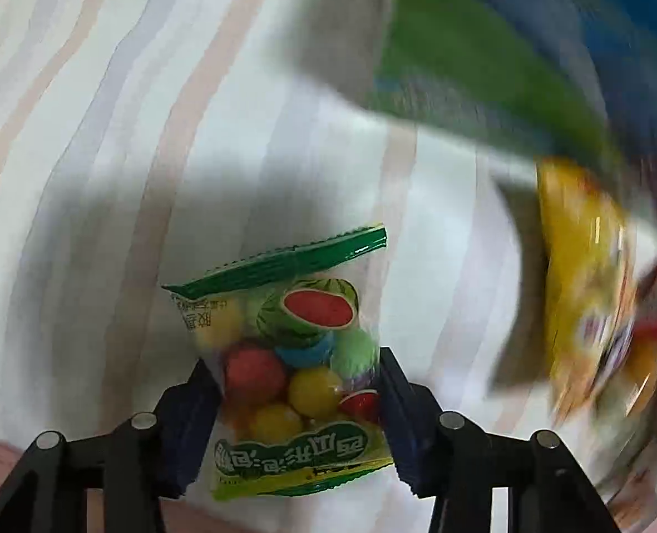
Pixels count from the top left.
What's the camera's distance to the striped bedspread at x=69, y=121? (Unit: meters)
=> Its depth is about 0.107 meters.
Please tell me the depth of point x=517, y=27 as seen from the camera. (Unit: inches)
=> Looks like 2.6 inches.
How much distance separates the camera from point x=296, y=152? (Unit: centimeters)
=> Roughly 11.8 centimeters from the viewpoint.
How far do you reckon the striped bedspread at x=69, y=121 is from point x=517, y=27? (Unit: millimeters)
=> Estimated: 169 millimeters.
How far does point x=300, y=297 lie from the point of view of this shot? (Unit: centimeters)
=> About 9.2 centimeters from the camera.
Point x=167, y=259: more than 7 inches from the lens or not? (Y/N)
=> N
